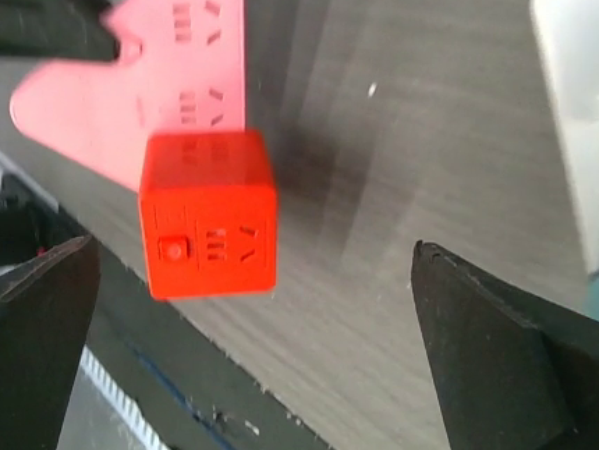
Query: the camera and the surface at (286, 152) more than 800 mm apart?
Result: No
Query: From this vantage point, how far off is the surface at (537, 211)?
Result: 223 mm
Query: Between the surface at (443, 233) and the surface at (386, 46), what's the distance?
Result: 92 mm
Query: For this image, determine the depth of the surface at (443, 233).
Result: 251 mm
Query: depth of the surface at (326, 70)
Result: 285 mm
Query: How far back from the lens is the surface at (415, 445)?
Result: 273 mm
